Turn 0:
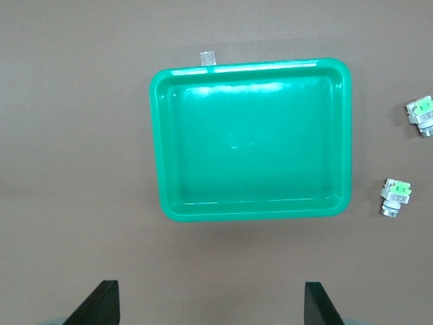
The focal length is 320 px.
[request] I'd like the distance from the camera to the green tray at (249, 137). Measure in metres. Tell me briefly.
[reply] It's roughly 0.561 metres from the lens.
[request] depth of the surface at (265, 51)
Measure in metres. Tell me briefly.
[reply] 0.531 metres, roughly.
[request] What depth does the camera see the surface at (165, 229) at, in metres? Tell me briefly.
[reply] 0.609 metres from the camera.
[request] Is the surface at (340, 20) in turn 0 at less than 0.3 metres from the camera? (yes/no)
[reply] No
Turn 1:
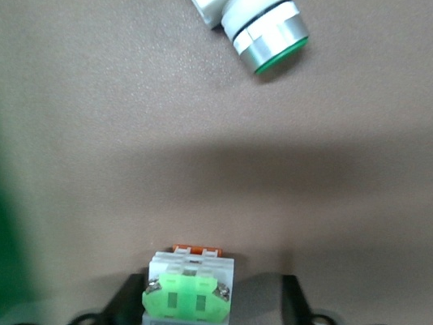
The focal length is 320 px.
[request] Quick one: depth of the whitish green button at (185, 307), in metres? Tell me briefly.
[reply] Somewhere near 0.130 metres.
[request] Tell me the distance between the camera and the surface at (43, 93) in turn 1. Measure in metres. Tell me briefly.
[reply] Close to 0.143 metres.
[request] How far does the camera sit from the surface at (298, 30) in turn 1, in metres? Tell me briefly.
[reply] Estimated at 0.115 metres.
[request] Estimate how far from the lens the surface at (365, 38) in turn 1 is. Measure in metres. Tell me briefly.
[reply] 0.129 metres.
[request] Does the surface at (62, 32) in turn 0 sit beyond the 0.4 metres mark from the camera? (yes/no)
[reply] Yes
